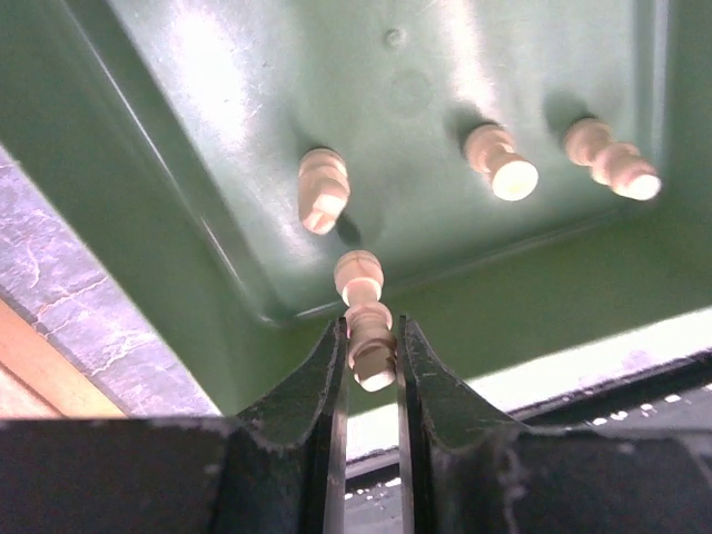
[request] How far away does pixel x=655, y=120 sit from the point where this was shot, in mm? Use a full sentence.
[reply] Seen from the camera, pixel x=655, y=120 lies at a depth of 171 mm.
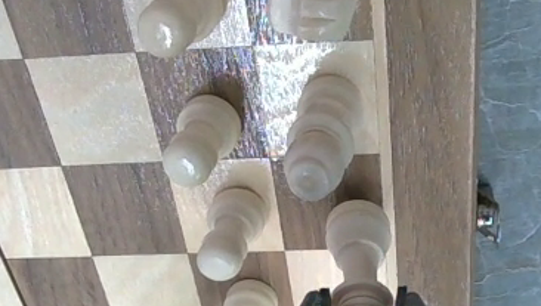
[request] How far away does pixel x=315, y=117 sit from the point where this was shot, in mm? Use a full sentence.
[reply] Seen from the camera, pixel x=315, y=117 lies at a depth of 143 mm.
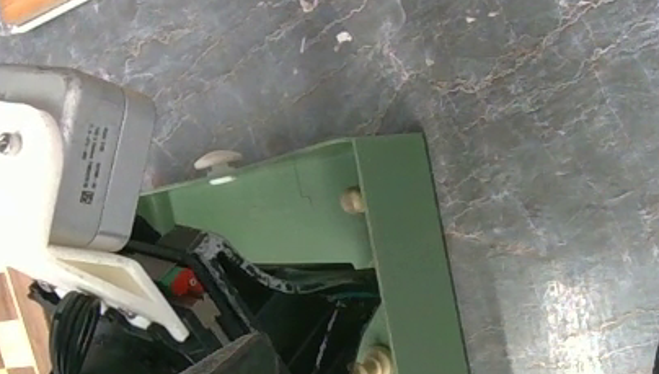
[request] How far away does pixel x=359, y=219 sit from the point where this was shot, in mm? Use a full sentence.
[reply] Seen from the camera, pixel x=359, y=219 lies at a depth of 345 mm.
